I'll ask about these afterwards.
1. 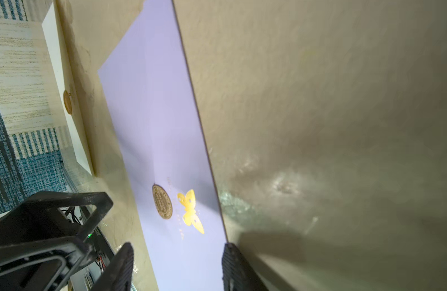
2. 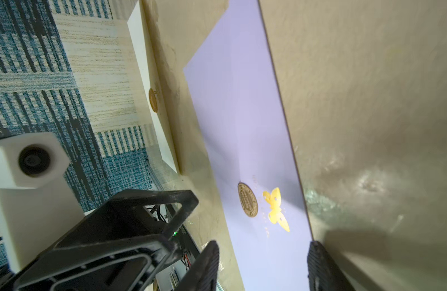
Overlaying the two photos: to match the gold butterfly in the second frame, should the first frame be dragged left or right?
Right.

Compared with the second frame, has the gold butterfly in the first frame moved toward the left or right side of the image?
Left.

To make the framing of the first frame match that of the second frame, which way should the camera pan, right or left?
Left.

